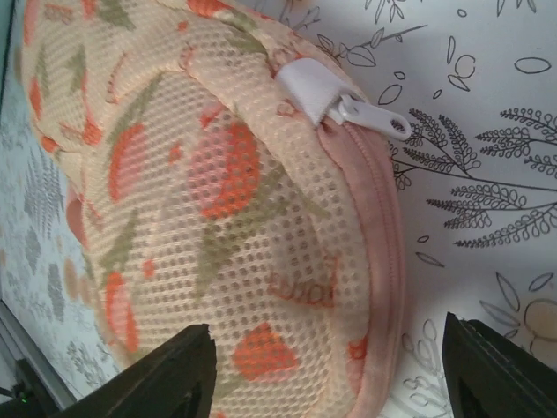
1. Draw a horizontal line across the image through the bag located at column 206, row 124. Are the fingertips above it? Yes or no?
No
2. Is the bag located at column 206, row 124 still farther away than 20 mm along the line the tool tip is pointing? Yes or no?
Yes
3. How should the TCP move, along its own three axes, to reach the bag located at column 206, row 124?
38 mm to the left / 47 mm up / 37 mm forward
